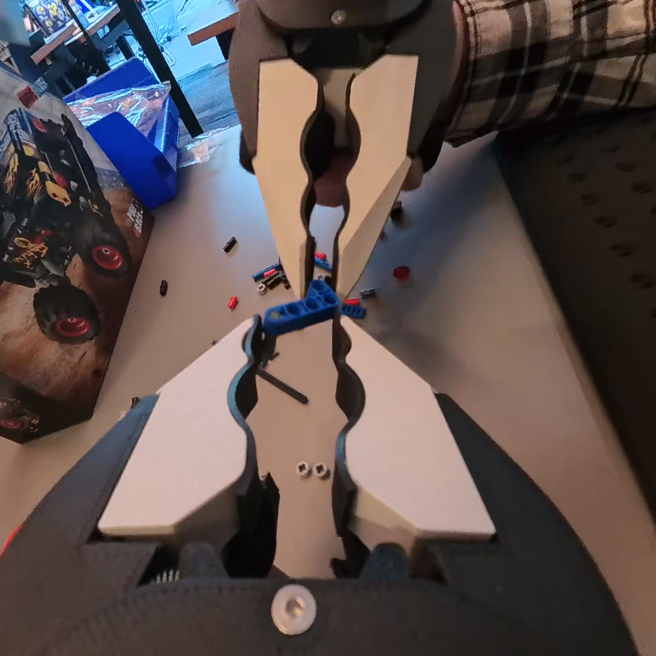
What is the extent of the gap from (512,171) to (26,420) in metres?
0.388

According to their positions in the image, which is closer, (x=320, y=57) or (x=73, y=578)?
(x=73, y=578)

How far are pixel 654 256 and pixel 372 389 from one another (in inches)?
7.02

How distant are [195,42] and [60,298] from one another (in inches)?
56.63

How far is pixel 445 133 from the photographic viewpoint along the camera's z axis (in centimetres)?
26.2

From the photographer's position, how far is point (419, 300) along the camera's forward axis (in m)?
0.239

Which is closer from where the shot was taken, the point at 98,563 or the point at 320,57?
the point at 98,563

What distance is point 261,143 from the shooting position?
0.154 meters

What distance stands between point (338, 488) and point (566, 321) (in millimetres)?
182

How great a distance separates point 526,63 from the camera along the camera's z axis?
0.775 feet

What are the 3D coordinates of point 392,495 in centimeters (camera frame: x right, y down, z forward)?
(1.2, 3.2, 6.7)

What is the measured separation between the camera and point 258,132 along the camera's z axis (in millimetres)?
155

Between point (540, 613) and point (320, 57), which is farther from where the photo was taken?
point (320, 57)

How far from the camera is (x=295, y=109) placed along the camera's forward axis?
15.5 centimetres

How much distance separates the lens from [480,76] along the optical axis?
23.6cm

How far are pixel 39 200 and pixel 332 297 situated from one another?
0.266 m

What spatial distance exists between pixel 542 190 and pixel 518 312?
86 millimetres

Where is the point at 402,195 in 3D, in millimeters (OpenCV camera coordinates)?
(57, -104, 310)

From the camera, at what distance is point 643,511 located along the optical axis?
14.4 centimetres

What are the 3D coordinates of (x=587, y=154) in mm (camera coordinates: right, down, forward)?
(157, -104, 248)

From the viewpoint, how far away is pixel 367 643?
4.3 cm
